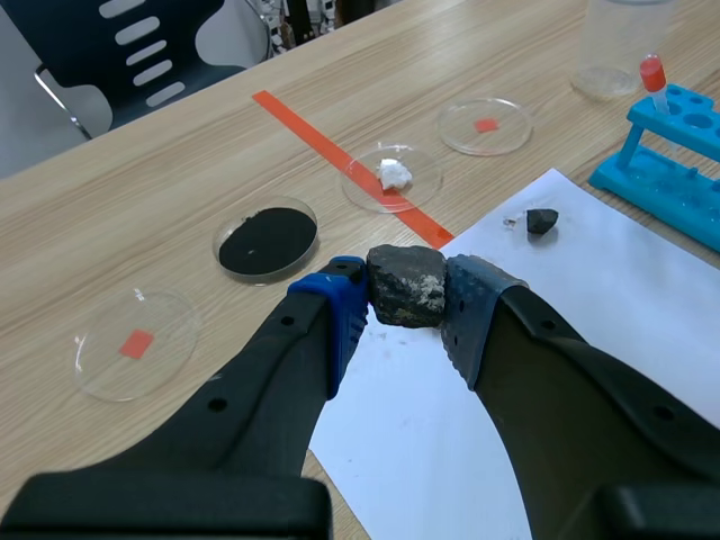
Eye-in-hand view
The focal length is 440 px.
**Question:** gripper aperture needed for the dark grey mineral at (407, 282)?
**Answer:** around 2.5 cm

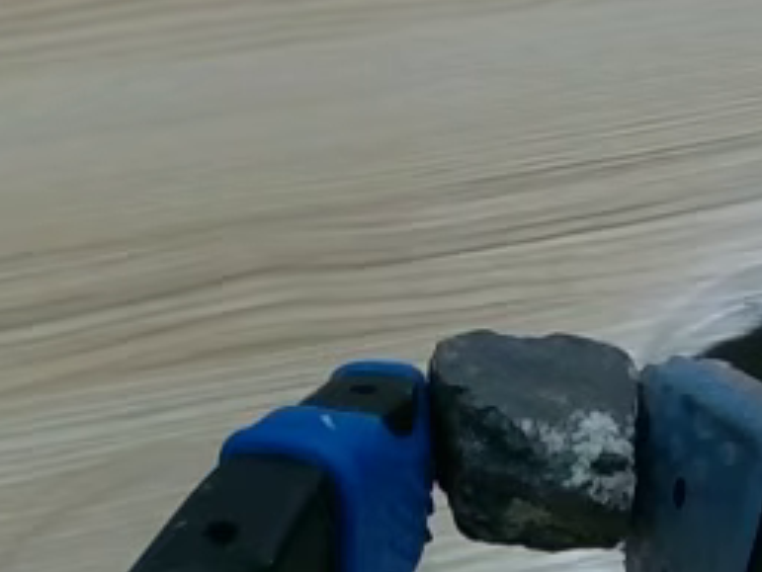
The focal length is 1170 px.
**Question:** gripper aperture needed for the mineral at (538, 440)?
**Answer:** around 2.3 cm

